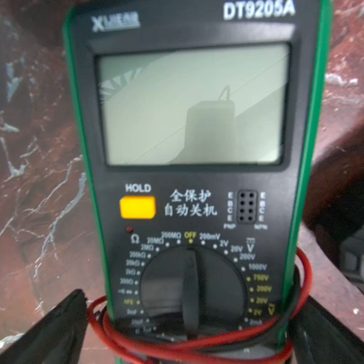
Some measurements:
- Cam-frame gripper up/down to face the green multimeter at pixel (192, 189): Up.
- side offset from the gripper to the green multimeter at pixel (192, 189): Right by 0.2 cm.
